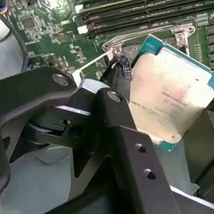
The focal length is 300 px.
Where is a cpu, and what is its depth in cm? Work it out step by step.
Location: (176, 94)
Endpoints: (132, 75), (198, 114)
Span in pixels = √((198 - 132)² + (114 - 75)²) = 77 px
Physical span ≈ 4.1 cm
Depth = focal length × physical span / span in pixels = 300 × 4.1 / 77 = 16.0 cm
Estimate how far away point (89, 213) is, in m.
0.070
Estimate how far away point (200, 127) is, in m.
0.156
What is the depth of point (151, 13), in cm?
30.8
